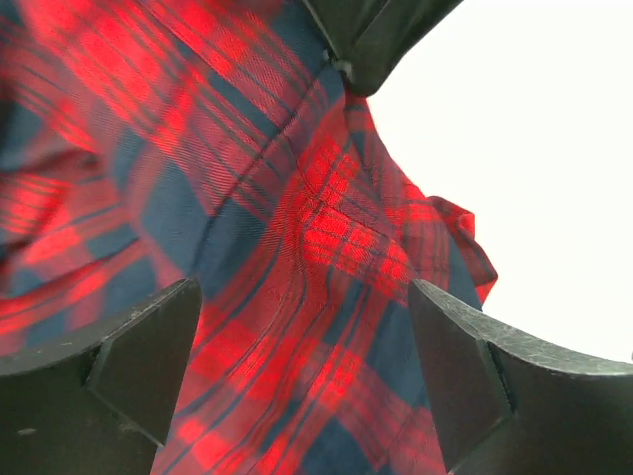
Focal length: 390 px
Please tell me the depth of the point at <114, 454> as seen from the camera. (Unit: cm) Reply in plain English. The z-distance from the camera to the point at <114, 454> is 8.9cm.
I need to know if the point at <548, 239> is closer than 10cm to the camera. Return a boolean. false
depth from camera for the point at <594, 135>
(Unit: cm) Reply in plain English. Seen from the camera, the point at <594, 135> lies at a depth of 23.1cm.
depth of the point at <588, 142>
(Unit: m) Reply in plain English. From the viewpoint of this photo, the point at <588, 142> is 0.231m away.
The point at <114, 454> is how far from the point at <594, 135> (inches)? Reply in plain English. The straight-line distance between the point at <594, 135> and the point at <114, 454> is 11.0in.
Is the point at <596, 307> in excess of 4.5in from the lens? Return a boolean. true
